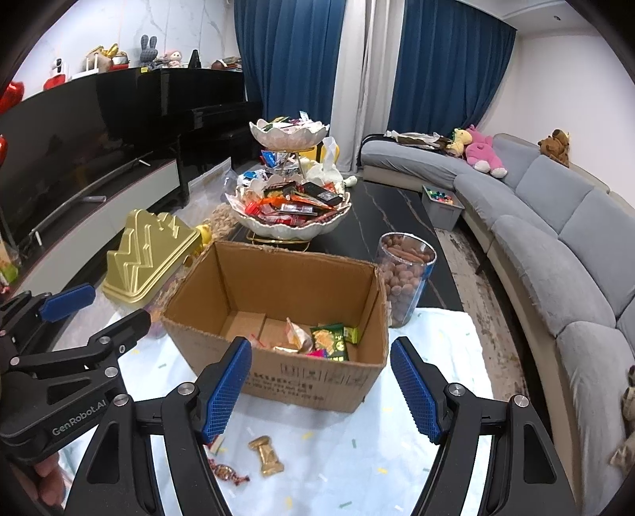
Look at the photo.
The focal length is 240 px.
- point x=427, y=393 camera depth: 0.077 m.
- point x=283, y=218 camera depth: 0.499 m.
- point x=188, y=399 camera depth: 0.068 m.
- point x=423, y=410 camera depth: 0.075 m.
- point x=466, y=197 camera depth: 1.358 m.
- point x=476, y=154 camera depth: 1.718 m.
